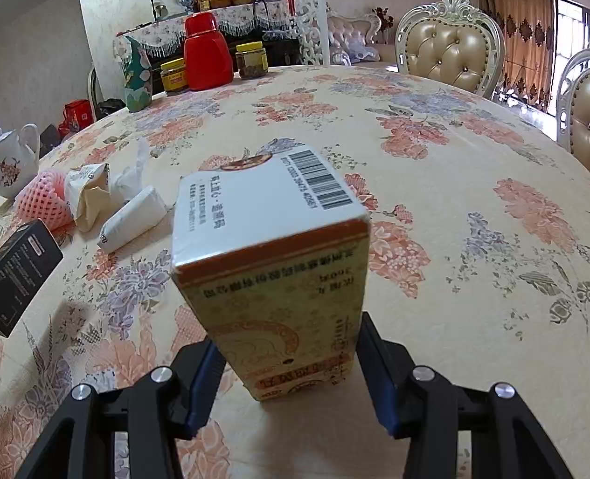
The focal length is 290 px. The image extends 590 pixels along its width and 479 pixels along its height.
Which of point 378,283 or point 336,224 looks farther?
point 378,283

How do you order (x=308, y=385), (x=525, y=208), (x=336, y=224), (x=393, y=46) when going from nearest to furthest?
1. (x=336, y=224)
2. (x=308, y=385)
3. (x=525, y=208)
4. (x=393, y=46)

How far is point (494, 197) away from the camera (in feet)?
0.76

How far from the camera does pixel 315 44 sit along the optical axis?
6.768 ft

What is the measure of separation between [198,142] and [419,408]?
16.39 inches

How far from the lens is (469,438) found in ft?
0.31

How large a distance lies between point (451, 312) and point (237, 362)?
0.13 meters

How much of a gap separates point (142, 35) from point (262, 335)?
2618 millimetres

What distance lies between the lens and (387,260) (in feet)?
0.62

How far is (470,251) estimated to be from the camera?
0.608 ft

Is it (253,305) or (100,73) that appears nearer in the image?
(253,305)

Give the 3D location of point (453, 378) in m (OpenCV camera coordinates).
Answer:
(0.084, 0.072, 0.121)

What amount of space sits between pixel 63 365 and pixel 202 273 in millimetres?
181

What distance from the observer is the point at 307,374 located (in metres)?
0.11

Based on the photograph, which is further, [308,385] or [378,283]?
[378,283]

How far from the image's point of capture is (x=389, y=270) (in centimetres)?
18.2

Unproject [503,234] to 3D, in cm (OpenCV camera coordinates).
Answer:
(17.3, -0.6, 19.4)

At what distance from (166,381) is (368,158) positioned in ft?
0.95

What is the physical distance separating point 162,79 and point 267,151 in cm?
66.6

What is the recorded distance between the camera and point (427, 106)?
0.45 metres

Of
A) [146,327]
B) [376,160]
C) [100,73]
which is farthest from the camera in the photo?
[100,73]

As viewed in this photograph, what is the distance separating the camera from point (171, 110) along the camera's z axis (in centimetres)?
58.8

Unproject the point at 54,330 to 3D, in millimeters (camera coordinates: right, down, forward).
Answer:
(-195, 71, 162)
